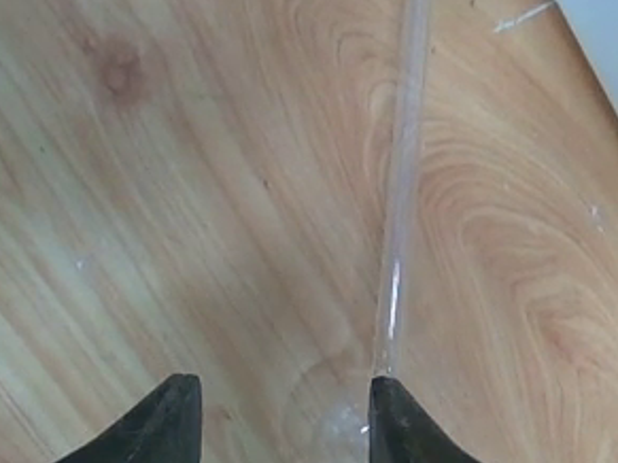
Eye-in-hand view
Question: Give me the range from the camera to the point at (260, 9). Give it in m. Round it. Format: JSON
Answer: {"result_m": 0.20}

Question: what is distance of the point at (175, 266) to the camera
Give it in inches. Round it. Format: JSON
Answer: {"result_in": 8}

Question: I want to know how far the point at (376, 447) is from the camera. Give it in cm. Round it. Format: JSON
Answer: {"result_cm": 13}

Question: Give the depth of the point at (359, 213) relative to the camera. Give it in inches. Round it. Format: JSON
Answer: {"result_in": 8}

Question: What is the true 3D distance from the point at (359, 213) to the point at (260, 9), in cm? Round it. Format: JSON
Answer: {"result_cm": 5}

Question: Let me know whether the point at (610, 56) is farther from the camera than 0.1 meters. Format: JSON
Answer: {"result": true}

